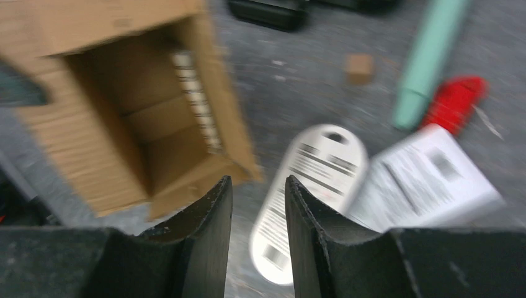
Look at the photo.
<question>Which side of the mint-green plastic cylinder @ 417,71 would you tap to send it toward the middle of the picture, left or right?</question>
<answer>Right</answer>
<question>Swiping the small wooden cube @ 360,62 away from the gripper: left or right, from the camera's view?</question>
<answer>Right</answer>
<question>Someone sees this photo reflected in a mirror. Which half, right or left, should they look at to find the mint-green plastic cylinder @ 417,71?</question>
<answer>Left</answer>
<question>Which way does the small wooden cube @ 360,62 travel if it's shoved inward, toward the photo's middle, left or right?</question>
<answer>Left</answer>
